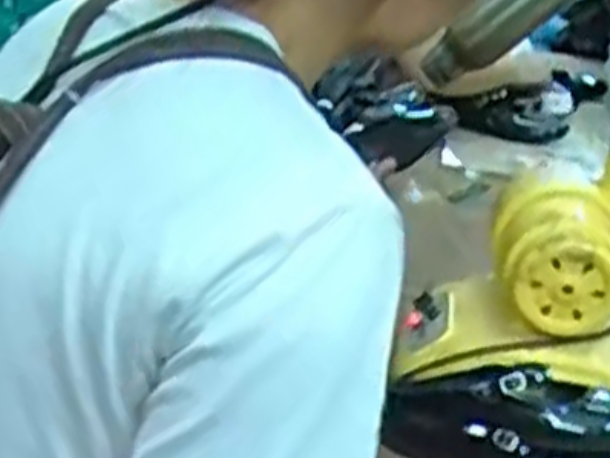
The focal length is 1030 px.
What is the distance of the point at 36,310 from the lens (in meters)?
0.480

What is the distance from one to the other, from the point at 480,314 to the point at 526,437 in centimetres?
18.1

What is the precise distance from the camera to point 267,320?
1.429 feet

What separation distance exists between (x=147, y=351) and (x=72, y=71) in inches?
6.81

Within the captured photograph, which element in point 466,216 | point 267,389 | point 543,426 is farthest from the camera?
point 466,216

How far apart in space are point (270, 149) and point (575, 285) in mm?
551

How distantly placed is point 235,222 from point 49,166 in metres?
0.111

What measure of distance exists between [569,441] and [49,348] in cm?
52.2

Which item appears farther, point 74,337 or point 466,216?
point 466,216

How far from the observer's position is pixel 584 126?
176.1 cm

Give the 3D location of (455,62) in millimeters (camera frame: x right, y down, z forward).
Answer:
(138, -154, 951)

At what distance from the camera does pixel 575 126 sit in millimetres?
1764

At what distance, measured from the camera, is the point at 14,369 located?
49.8cm

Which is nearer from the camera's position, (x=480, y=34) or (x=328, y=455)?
(x=328, y=455)

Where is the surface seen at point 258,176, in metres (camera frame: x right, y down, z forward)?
(-0.020, -0.022, 0.441)

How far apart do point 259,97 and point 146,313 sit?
0.358 ft

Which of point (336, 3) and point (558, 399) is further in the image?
point (558, 399)

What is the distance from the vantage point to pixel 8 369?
0.499 m

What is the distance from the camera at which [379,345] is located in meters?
0.467

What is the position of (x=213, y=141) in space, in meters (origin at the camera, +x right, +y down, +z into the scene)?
(-0.040, -0.039, 0.451)

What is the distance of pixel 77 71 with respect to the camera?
538 mm

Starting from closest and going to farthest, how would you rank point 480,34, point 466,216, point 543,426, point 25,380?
point 25,380 < point 543,426 < point 480,34 < point 466,216

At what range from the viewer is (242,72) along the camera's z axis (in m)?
0.478
